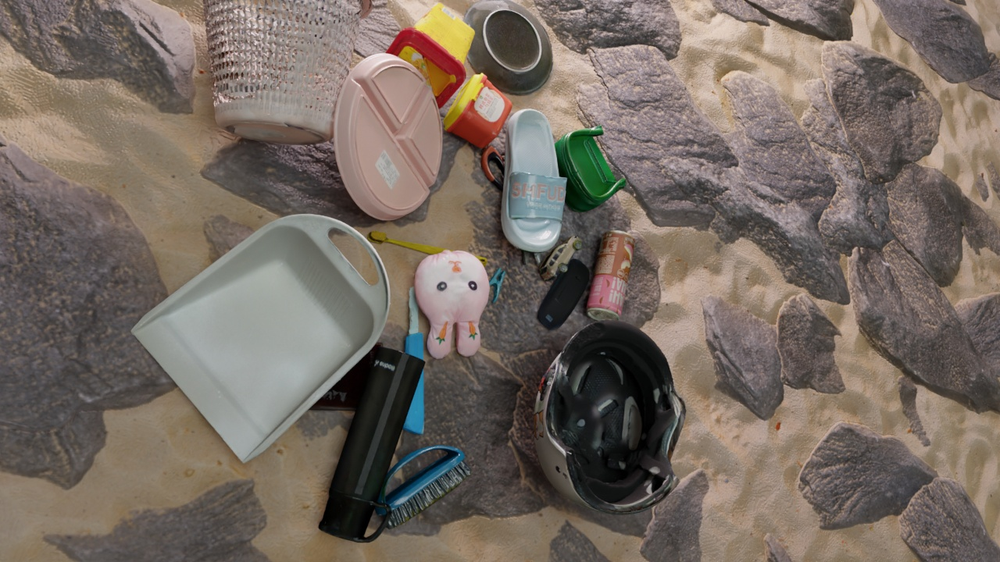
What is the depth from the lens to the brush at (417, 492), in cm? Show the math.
Edges: (375, 511), (462, 451)
Real size across the view ~ 14.3 cm
Apparent size = sqrt((462 - 375)**2 + (511 - 451)**2) = 106 px
Focal length ~ 720 px
Depth = focal length * real size / apparent size = 720 * 14.3 / 106 = 97.1 cm
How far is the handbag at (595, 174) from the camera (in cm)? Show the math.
Edges: (568, 133), (600, 205)
Real size across the view ~ 13.3 cm
Apparent size = sqrt((600 - 568)**2 + (205 - 133)**2) = 79 px
Depth = focal length * real size / apparent size = 720 * 13.3 / 79 = 121.2 cm
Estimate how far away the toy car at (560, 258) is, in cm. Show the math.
Edges: (578, 237), (542, 279)
Real size across the view ~ 8.9 cm
Apparent size = sqrt((578 - 542)**2 + (279 - 237)**2) = 55 px
Depth = focal length * real size / apparent size = 720 * 8.9 / 55 = 116.5 cm
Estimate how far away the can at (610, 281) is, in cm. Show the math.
Edges: (621, 231), (601, 320)
Real size across the view ~ 15.2 cm
Apparent size = sqrt((621 - 601)**2 + (320 - 231)**2) = 91 px
Depth = focal length * real size / apparent size = 720 * 15.2 / 91 = 120.3 cm
